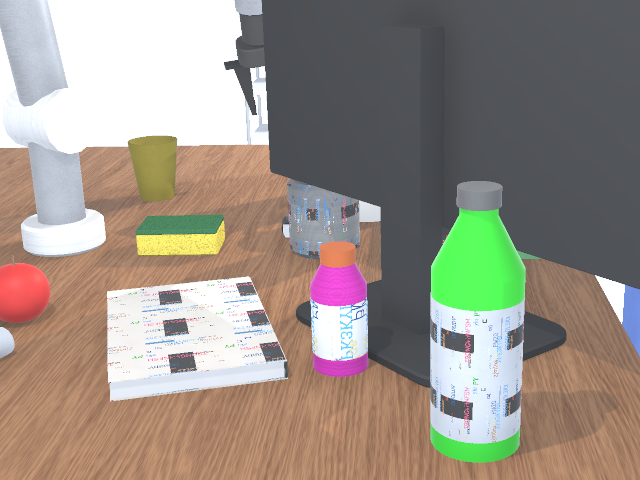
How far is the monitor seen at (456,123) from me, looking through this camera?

Approx. 78.5 centimeters.

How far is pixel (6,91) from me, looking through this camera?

Approx. 403.6 centimeters.

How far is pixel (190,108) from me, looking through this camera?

Approx. 398.7 centimeters.

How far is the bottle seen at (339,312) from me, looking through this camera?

Approx. 77.0 centimeters.

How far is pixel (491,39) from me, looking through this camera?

Approx. 73.3 centimeters.

